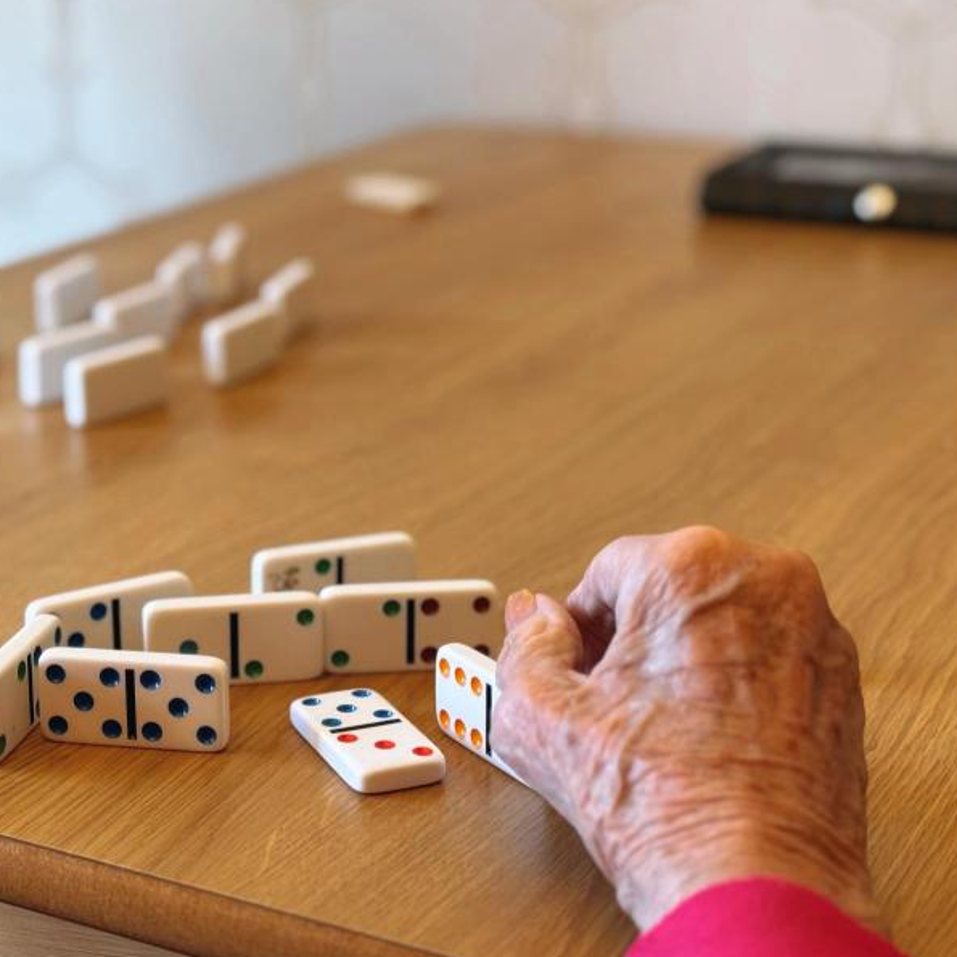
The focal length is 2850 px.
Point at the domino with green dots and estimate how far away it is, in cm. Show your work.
Position in the image: (407, 623)
Endpoints: (325, 632), (502, 611)
Size in pixels = sqrt((502 - 325)^2 + (632 - 611)^2) = 178 px
Physical size: about 4.8 cm
Depth = focal length * physical size / size in pixels = 2850 * 4.8 / 178 = 76.9 cm
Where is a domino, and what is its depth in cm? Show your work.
Position in the image: (134, 698)
Endpoints: (39, 690), (229, 708)
Size in pixels = sqrt((229 - 39)^2 + (708 - 690)^2) = 191 px
Physical size: about 4.9 cm
Depth = focal length * physical size / size in pixels = 2850 * 4.9 / 191 = 73.1 cm
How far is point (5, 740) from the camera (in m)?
0.73
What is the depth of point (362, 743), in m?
0.72
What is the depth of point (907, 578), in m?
0.84
